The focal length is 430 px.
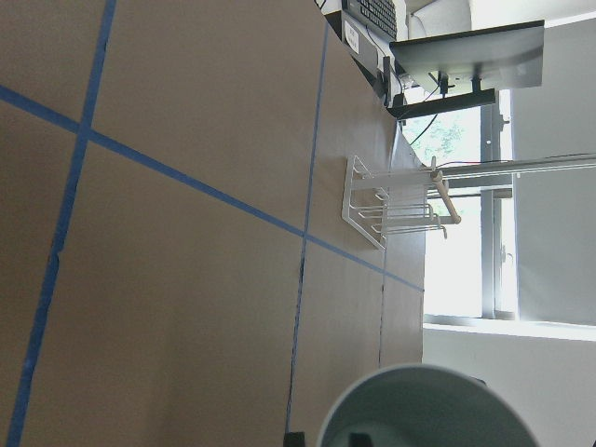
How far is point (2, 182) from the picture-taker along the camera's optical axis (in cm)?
30.4

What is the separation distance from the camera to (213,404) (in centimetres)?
49.1

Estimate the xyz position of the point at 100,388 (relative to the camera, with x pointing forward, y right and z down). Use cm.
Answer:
(36.6, -16.8, 13.8)

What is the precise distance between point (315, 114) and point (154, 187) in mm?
386

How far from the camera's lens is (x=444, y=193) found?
2.638 feet

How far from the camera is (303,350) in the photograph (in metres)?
0.678

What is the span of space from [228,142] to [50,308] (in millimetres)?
277

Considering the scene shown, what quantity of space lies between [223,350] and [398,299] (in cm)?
71.0

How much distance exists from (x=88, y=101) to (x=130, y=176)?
73 mm

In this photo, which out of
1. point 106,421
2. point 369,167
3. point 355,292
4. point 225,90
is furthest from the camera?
point 369,167

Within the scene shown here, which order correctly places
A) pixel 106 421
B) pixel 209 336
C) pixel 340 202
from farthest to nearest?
pixel 340 202, pixel 209 336, pixel 106 421

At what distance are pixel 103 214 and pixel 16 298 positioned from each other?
0.096 m

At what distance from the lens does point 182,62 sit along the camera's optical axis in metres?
0.462

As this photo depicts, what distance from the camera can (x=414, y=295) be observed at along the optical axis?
1270 millimetres

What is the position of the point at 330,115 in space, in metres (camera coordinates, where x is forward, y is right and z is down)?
(0.787, 0.057, -0.202)

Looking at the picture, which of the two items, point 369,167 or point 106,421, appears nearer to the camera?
point 106,421

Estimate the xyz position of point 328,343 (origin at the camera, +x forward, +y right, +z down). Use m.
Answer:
(0.755, 0.052, 0.204)

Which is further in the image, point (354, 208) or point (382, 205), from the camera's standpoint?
point (382, 205)

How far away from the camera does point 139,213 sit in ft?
1.335

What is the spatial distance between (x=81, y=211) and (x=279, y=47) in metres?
0.408

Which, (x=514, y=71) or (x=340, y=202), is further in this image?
(x=514, y=71)

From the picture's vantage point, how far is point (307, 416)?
2.243ft

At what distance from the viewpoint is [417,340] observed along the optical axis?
50.67 inches
